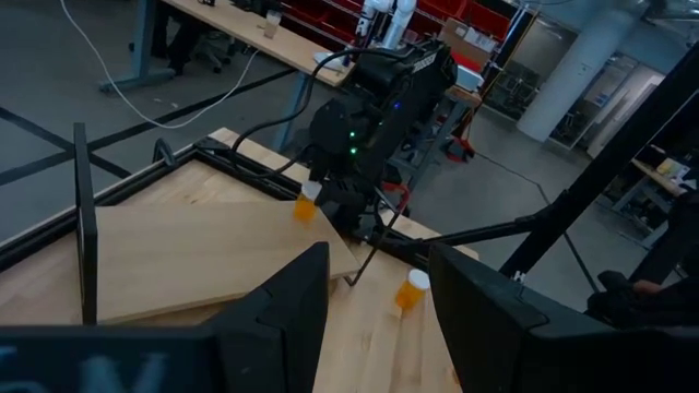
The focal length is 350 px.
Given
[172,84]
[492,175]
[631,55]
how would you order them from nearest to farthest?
[172,84]
[492,175]
[631,55]

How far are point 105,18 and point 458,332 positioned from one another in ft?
14.513

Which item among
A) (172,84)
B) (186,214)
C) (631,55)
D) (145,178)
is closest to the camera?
(186,214)

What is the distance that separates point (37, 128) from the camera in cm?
186.6

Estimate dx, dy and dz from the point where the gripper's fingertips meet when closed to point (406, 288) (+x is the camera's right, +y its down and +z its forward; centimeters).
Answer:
(9.2, 14.5, 54.3)

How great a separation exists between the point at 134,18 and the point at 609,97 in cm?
605.8

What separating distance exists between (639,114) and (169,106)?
2769mm

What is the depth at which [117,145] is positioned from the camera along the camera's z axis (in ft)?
6.613

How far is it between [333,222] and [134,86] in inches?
101.40

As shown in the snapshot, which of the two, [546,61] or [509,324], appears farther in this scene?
[546,61]

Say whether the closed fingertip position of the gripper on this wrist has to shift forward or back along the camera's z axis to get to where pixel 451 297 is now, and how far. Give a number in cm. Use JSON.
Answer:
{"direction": "back", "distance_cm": 2.1}

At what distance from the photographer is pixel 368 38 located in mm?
2239

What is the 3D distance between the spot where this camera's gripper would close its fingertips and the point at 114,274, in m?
0.455

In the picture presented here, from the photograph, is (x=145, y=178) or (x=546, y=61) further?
(x=546, y=61)

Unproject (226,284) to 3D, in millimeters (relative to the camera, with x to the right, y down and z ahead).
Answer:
(-176, 119, 496)

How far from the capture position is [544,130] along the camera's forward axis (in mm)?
5093

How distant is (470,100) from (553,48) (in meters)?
3.632

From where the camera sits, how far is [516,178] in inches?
180.92

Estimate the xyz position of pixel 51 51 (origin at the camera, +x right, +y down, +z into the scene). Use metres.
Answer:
(-2.154, -1.065, 2.515)

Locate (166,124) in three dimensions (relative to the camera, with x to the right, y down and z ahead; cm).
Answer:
(-125.4, -50.8, 237.9)

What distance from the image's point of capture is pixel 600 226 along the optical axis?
444.2 cm

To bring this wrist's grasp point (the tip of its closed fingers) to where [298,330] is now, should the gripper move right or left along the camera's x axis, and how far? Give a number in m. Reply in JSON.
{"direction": "left", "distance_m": 0.020}

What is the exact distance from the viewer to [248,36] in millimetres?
2040

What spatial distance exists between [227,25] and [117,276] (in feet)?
6.605

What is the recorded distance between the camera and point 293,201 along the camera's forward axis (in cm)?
71.9

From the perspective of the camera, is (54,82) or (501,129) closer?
(54,82)

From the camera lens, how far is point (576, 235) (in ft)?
12.651
